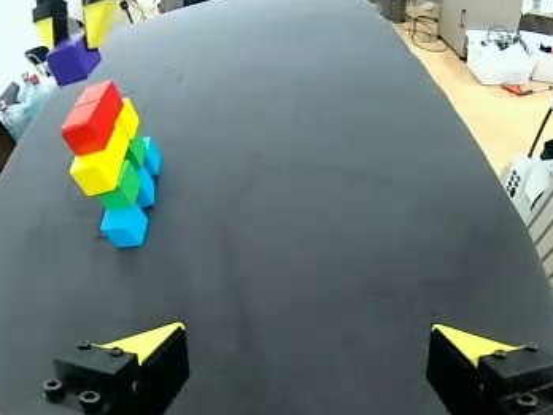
Distance to the point at (345, 13) exceeds distance to the point at (313, 252) by how much?
A) 273 millimeters
B) 144 millimeters
Answer: A
Distance to the point at (490, 83) exceeds distance to the point at (132, 161) by how much?
A) 1244 millimeters
B) 746 millimeters
Answer: A
Distance to the point at (523, 38) exceeds distance to the point at (186, 132) by how much?
A) 1060 millimeters
B) 2218 millimeters
C) 507 millimeters
Answer: A
What depth does the camera see the point at (30, 209) at?
A) 963 millimeters
B) 1576 millimeters
C) 360 millimeters
D) 589 millimeters
Answer: C
Estimate the distance that separates the point at (30, 209) and the point at (186, 132).
A) 142 millimeters
B) 83 millimeters
C) 241 millimeters
D) 410 millimeters
Answer: C
Tell me how far it is between the point at (490, 83) and the point at (345, 13).
A) 780 millimeters
B) 2983 millimeters
C) 1526 millimeters
D) 399 millimeters
Answer: C
